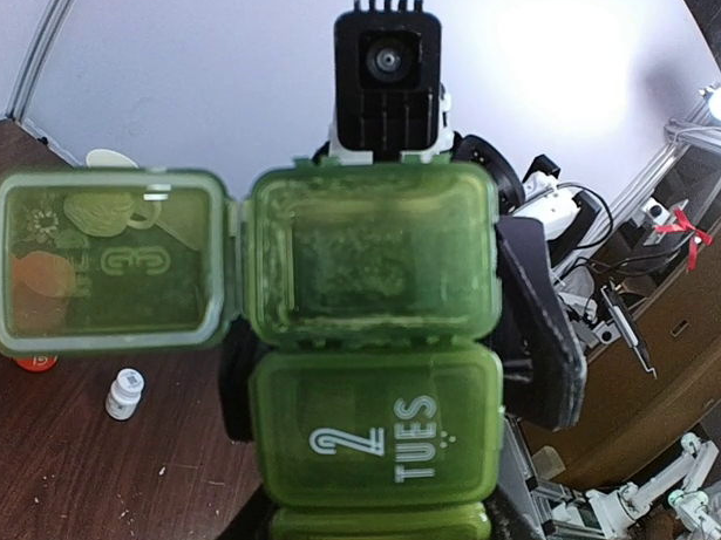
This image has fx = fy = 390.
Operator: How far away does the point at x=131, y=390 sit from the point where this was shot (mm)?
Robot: It's 298mm away.
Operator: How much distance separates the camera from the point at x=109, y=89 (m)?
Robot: 0.528m from the camera.
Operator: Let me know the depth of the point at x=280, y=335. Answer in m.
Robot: About 0.059m.
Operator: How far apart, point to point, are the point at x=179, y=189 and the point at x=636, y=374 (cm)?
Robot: About 296.2cm, straight-line.
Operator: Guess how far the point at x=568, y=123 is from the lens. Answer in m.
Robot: It's about 0.584m away.
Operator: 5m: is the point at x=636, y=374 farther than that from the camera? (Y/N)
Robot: N
